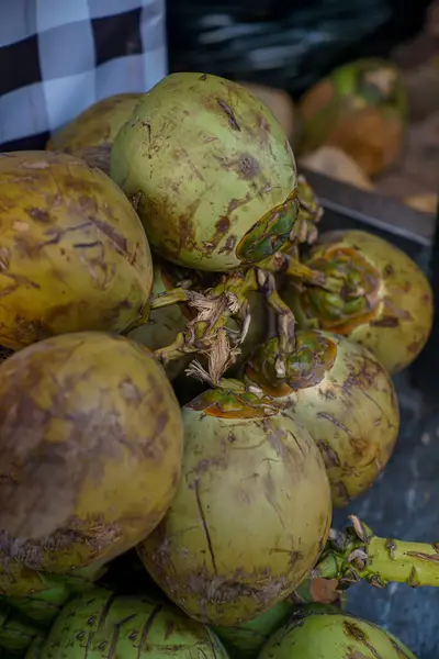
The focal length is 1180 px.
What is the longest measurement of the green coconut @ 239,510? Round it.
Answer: Roughly 19 centimetres.
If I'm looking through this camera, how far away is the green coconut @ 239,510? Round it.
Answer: It's roughly 96 centimetres from the lens.
